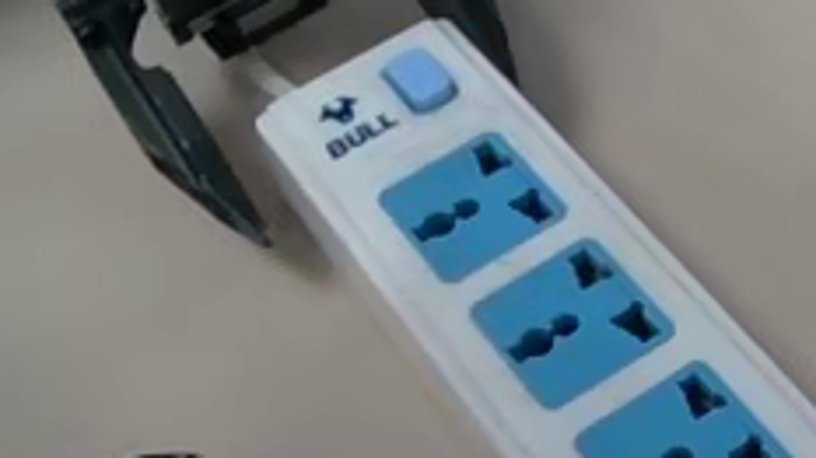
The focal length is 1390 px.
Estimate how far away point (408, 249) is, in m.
0.307
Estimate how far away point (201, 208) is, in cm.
36.7
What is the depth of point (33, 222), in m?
0.372
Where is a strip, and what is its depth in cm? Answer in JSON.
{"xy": [572, 340], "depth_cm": 28.8}
